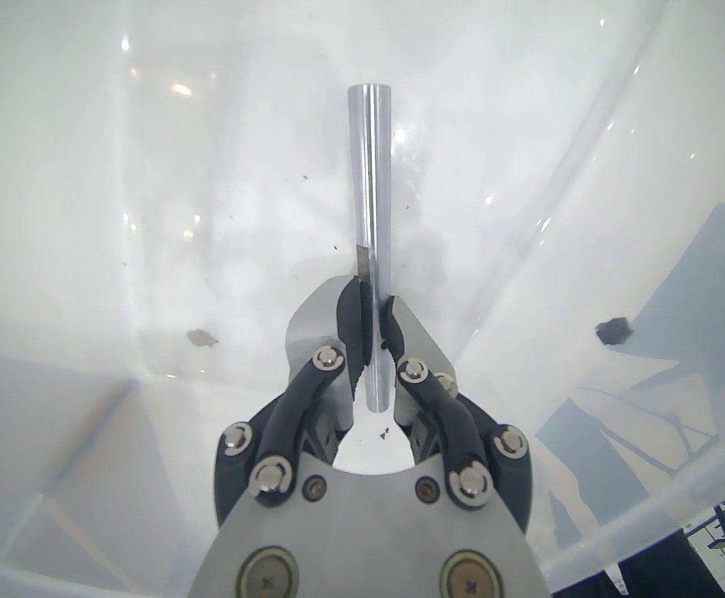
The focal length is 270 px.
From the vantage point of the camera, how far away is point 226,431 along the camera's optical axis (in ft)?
0.244

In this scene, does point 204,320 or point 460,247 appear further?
point 204,320

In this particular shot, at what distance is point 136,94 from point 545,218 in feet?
0.587

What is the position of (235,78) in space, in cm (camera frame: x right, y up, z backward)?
(-4.6, 8.2, -9.6)

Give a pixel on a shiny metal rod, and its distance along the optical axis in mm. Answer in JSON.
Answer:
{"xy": [370, 216], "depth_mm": 113}

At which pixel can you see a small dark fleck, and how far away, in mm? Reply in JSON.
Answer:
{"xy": [200, 337], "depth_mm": 154}

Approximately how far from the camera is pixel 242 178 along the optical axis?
0.370ft

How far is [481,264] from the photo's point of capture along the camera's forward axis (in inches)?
5.12

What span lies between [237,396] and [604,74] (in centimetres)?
23.7

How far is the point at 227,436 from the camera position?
0.073 m

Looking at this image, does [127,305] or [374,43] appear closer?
[374,43]

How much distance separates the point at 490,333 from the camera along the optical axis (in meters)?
0.151

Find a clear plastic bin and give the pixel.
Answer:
(622, 510)

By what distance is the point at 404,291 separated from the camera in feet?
0.466

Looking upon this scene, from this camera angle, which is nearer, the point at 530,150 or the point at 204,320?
the point at 530,150

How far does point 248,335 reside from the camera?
15.1 centimetres

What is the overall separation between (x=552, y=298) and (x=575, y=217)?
1.69 inches

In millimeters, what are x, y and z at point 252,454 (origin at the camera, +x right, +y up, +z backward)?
(-28, -40, -69)

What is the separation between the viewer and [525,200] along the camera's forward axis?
11.5 centimetres

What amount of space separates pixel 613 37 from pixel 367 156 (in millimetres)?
100
